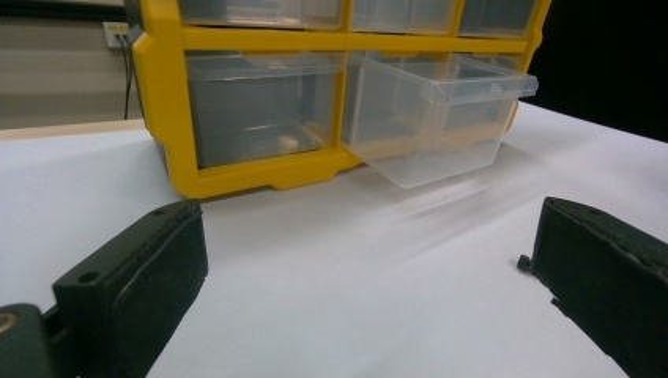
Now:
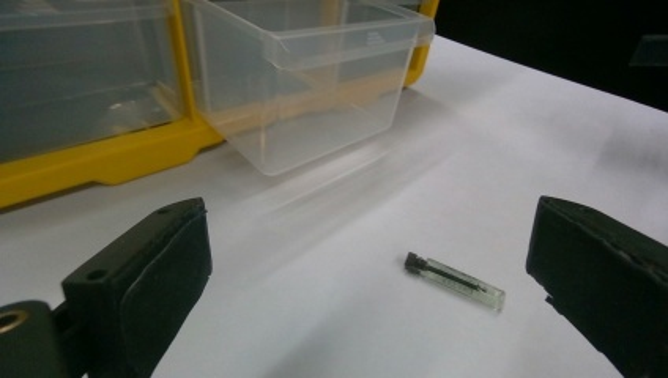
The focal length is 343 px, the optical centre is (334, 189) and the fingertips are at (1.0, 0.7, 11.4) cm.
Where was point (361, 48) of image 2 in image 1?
[486, 94]
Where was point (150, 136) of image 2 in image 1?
[308, 156]
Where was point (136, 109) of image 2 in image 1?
[293, 139]
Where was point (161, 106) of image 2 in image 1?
[311, 137]
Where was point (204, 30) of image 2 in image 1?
[363, 82]
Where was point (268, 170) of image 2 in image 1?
[404, 184]
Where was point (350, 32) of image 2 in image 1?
[480, 82]
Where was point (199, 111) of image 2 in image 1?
[342, 142]
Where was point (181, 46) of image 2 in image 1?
[338, 94]
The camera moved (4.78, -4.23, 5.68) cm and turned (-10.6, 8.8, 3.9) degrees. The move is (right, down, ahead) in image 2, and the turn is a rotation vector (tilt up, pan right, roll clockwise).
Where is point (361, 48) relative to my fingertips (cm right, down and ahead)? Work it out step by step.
Same point in image 1: (486, 94)
Lens distortion: small
Corrected for the turn = (486, 94) rotated by (10.6, -8.8, -3.9) degrees = (426, 20)
Shift in x = 426 - 361 = 65 px
Pixels from centre = 426 - 334 = 92 px
Depth = (focal length × move right - pixels from centre × move ahead) / shift = (343 × 4.78 - 92 × 5.68) / 65 = (1639.54 - 522.56) / 65 = 1116.98 / 65 = 17.2 cm
Right of the camera = (x - centre x) × depth / focal length = (361 - 334) × 17.2 / 343 = 1.4 cm
Down from the camera = (y - centre y) × depth / focal length = (48 - 189) × 17.2 / 343 = -7.1 cm
Offset = (right, down, depth) - fingertips = (1.4, -7.1, 17.2) - (1.0, 0.7, 11.4) = (0.4, -7.8, 5.8) cm
Is that point where the fingertips would close? no
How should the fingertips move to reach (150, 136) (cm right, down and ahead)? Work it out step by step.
Same point in image 1: (308, 156)
Lens distortion: small
Corrected for the turn = (308, 156) rotated by (10.6, -8.8, -3.9) degrees = (247, 92)
Shift in x = 247 - 150 = 97 px
Pixels from centre = 247 - 334 = -87 px
Depth = (focal length × move right - pixels from centre × move ahead) / shift = (343 × 4.78 - (-87) × 5.68) / 97 = (1639.54 - (-494.16)) / 97 = 2133.7 / 97 = 22.0 cm
Right of the camera = (x - centre x) × depth / focal length = (150 - 334) × 22.0 / 343 = -11.8 cm
Down from the camera = (y - centre y) × depth / focal length = (136 - 189) × 22.0 / 343 = -3.4 cm
Offset = (right, down, depth) - fingertips = (-11.8, -3.4, 22.0) - (1.0, 0.7, 11.4) = (-12.8, -4.1, 10.6) cm
Is that point where the fingertips would close? no
